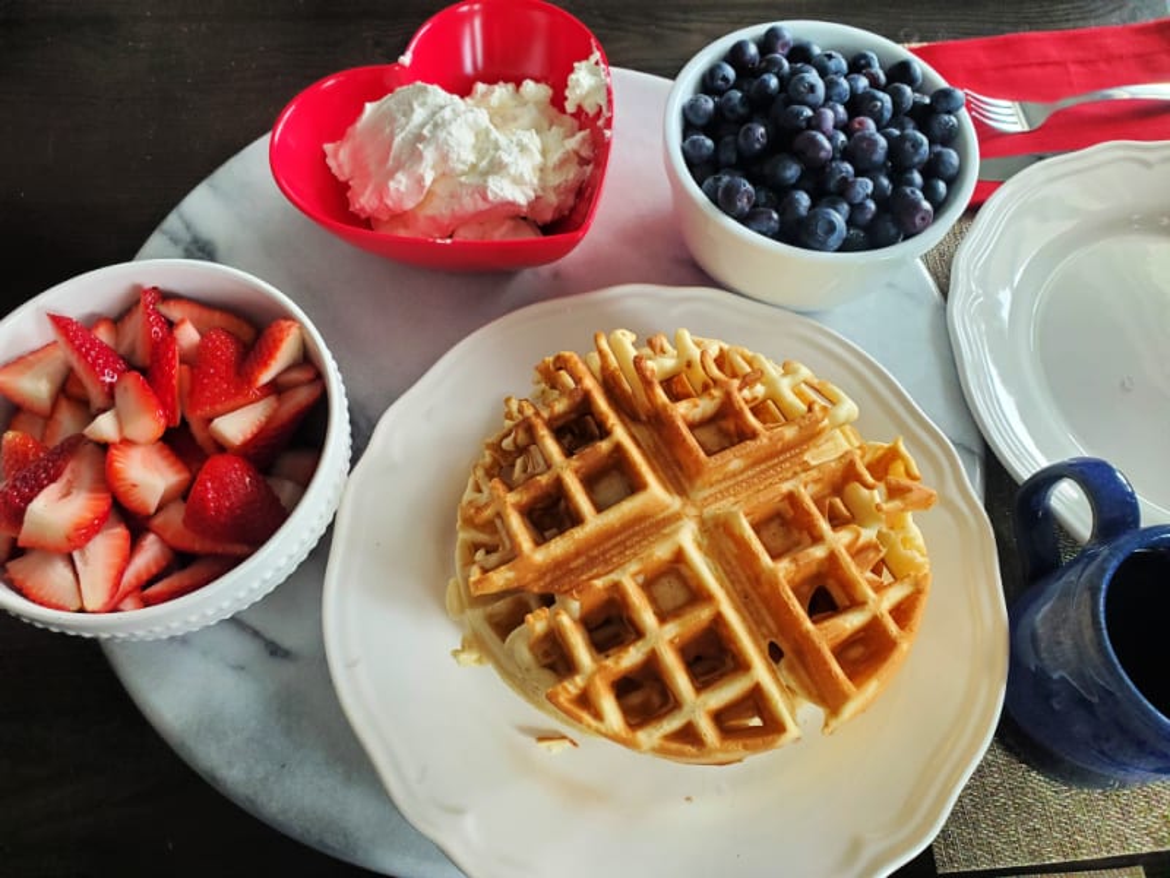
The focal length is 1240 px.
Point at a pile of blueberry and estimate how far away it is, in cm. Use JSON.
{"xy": [821, 142], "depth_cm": 50.3}
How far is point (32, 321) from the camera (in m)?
0.494
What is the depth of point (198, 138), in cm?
69.0
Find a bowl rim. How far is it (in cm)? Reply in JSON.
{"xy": [783, 248], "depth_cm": 51.0}
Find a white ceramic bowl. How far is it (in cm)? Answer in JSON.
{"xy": [778, 258], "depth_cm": 51.4}
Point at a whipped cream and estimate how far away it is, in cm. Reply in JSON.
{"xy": [468, 158], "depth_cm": 53.6}
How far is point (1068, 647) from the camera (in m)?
0.469
